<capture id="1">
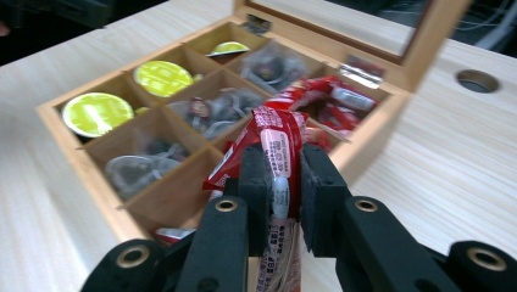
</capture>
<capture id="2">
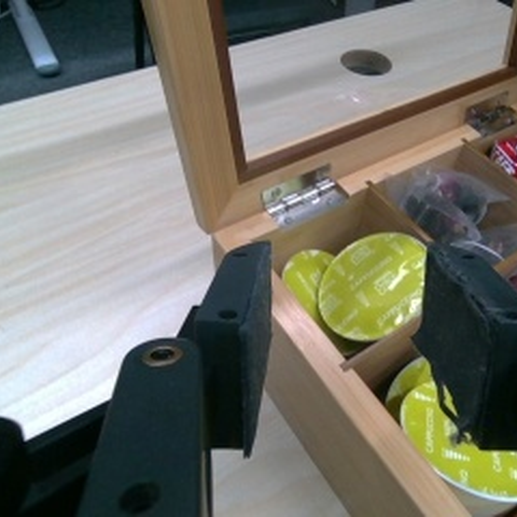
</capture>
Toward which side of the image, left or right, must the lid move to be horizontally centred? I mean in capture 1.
left
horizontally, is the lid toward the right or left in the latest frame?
right
